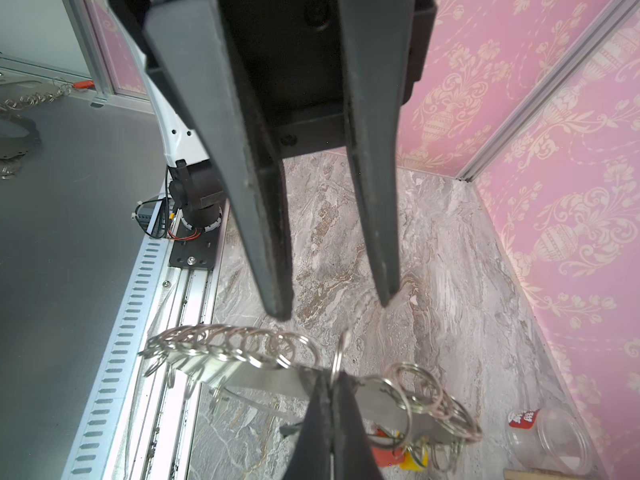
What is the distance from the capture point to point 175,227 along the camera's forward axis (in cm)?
50.4

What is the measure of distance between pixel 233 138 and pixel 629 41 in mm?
873

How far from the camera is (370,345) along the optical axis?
49.1 cm

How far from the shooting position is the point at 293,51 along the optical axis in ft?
0.289

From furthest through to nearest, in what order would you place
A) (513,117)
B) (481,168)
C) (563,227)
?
(481,168) > (513,117) > (563,227)

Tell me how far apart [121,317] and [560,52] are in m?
1.021

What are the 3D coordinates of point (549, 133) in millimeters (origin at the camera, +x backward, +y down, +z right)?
(-657, -255, 588)

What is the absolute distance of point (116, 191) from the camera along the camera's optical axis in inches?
20.15

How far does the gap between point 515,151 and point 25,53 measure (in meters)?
1.222

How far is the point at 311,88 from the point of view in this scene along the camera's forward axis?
0.340 ft

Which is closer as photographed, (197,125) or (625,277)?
(197,125)

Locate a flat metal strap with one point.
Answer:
[261,380]

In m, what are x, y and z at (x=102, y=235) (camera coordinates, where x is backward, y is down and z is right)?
(-0.465, -0.008, -0.361)

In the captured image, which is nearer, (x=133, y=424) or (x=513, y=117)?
(x=133, y=424)

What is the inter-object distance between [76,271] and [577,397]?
963mm

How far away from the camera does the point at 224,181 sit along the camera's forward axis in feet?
0.231

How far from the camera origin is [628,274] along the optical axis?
491 mm

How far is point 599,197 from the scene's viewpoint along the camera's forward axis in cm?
54.6
